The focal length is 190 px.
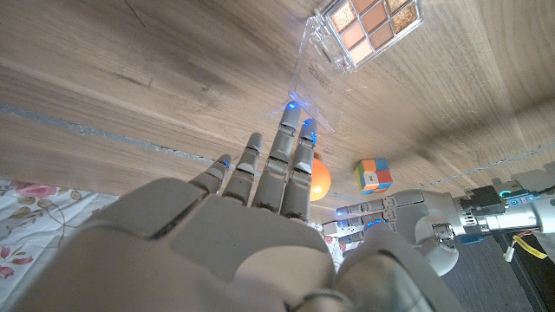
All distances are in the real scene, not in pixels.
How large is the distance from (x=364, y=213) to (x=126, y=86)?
43.1cm

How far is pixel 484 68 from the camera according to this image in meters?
0.221

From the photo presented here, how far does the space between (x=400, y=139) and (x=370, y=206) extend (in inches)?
5.21

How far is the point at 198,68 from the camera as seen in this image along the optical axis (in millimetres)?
202

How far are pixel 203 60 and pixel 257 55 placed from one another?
5.5cm

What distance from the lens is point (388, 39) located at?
0.178 m

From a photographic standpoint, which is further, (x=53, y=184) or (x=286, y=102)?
(x=53, y=184)

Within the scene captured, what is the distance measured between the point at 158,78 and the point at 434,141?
433 mm

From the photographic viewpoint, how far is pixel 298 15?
0.542ft

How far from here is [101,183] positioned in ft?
1.347

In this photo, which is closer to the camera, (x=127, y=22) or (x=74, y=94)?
(x=127, y=22)

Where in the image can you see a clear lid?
(314, 64)

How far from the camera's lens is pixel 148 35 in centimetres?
17.2

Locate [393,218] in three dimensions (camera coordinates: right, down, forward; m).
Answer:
(0.210, 0.097, 0.360)

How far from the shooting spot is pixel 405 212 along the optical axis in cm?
34.6

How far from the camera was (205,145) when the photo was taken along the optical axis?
0.316m

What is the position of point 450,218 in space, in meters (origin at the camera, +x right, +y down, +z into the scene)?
(0.264, 0.081, 0.300)

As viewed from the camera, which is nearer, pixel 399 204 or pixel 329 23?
pixel 329 23
